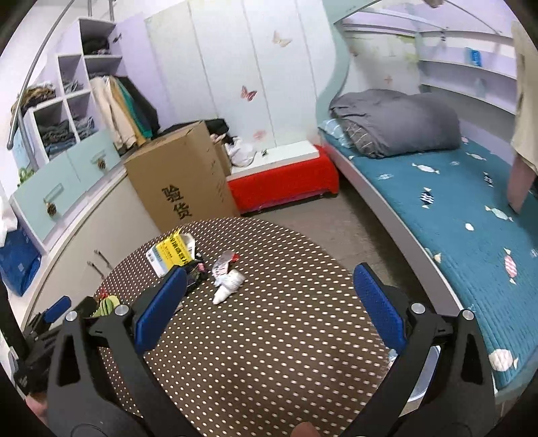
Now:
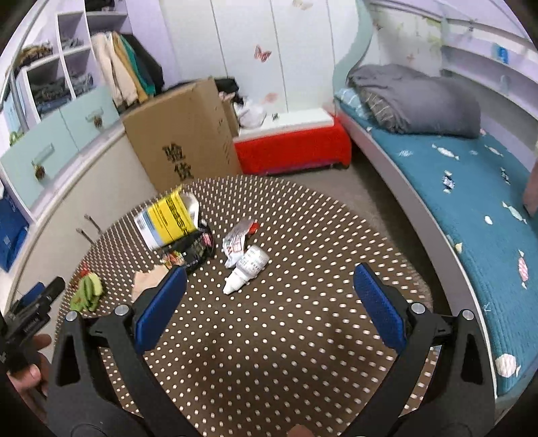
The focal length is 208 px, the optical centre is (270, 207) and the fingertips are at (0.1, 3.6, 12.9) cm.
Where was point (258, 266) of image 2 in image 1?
[237, 283]
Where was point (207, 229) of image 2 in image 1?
[201, 260]
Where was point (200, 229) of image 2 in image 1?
[196, 260]
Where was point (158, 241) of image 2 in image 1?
[165, 270]
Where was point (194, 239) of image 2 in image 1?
[192, 267]
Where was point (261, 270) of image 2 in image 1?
[239, 286]
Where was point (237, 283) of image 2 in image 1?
[222, 296]
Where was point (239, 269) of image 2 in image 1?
[223, 286]
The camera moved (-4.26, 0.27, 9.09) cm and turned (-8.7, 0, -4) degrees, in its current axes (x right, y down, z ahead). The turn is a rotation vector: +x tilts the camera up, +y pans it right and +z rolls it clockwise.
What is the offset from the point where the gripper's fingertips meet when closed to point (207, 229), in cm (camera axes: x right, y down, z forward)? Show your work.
Same point in image 1: (201, 260)
Lens distortion: small
Corrected for the turn = (201, 260) rotated by (8.7, 0, 4) degrees = (200, 223)
Disparity in x = 200 − 207 = -7 px, too small to triangulate
Depth ≈ 25.7 cm
Right of the camera ≈ -8.0 cm
Down from the camera ≈ 2.9 cm
Offset = (right, down, depth) − fingertips = (-8.0, 2.9, 25.7) − (0.1, 3.6, 12.9) = (-8.1, -0.7, 12.8) cm
Would closing now pinch that exact spot? no
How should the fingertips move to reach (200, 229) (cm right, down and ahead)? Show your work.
Same point in image 1: (196, 260)
Lens distortion: small
Corrected for the turn = (196, 260) rotated by (8.7, 0, 4) degrees = (195, 222)
Disparity in y = 222 − 229 = -7 px, too small to triangulate
Depth ≈ 25.9 cm
Right of the camera ≈ -9.1 cm
Down from the camera ≈ 2.9 cm
Offset = (right, down, depth) − fingertips = (-9.1, 2.9, 25.9) − (0.1, 3.6, 12.9) = (-9.2, -0.7, 13.0) cm
Would closing now pinch that exact spot? no
